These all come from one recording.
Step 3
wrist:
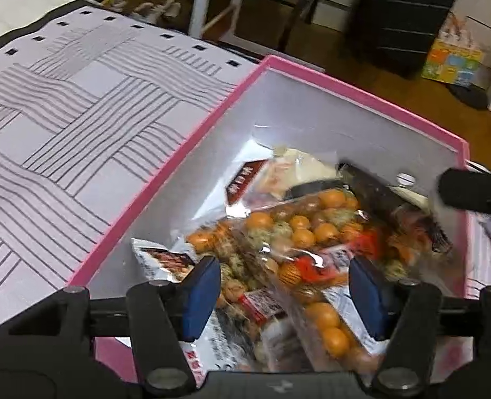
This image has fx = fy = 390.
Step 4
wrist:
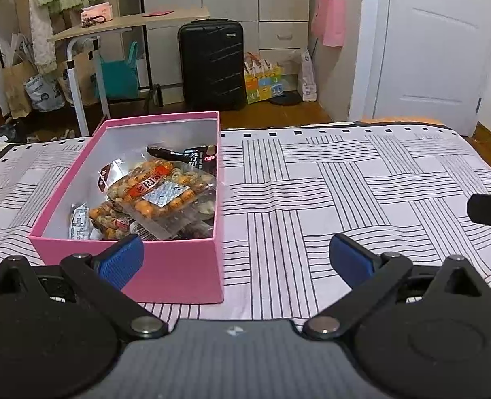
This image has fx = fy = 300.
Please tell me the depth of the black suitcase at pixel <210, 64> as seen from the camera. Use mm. 1529 mm
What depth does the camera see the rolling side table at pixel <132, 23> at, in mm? 813 mm
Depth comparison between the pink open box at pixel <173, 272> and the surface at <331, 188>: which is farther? the surface at <331, 188>
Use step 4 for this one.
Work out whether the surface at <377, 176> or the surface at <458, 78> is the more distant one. the surface at <458, 78>
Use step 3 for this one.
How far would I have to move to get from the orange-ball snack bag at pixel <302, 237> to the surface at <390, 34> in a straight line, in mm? 1410 mm
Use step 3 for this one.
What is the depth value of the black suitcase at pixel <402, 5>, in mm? 1262 mm
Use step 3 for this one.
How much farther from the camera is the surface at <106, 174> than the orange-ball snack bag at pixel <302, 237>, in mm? 105 mm
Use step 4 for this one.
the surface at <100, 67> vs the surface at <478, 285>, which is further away the surface at <100, 67>
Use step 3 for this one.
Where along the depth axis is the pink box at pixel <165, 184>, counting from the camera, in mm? 250 mm
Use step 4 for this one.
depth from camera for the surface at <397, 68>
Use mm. 1288 mm
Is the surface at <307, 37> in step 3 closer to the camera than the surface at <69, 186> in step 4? no
